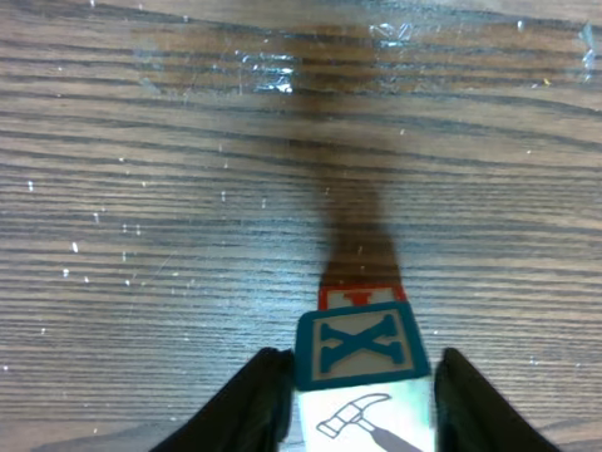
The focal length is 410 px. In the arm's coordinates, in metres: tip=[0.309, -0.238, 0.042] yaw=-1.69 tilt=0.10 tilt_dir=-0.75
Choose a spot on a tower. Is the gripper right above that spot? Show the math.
Tower: pixel (361, 345)
Where the gripper would land: (345, 371)
Error right in the image ≈ 0.004 m
Error up in the image ≈ 0.005 m
Image right, in the arm's axes = (cos(yaw), sin(yaw)) = (cos(-1.69), sin(-1.69)) = (-0.119, -0.993)
Image up, in the arm's axes = (-sin(yaw), cos(yaw)) = (0.993, -0.119)
Move = error right × image right + error up × image up = 0.004 × (-0.119, -0.993) + 0.005 × (0.993, -0.119) = (0.004, -0.005) m
New position = tip + move = (0.309, -0.238) + (0.004, -0.005) = (0.313, -0.243) m
Length of the move = √(0.004² + (-0.005)²) = 0.006 m
Lined up (within 0.02 m)? 0.006 < 0.02, so yes
